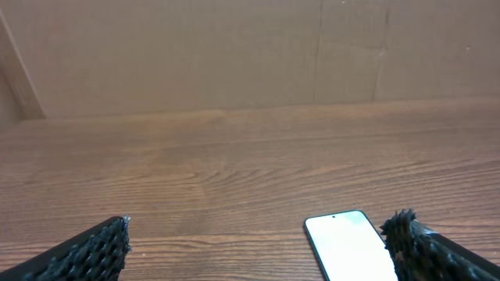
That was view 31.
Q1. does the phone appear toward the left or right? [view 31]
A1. right

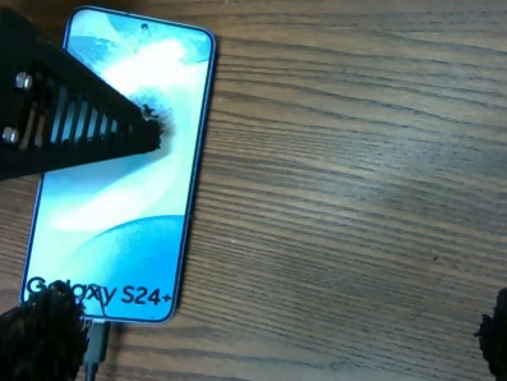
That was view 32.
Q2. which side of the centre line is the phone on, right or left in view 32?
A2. left

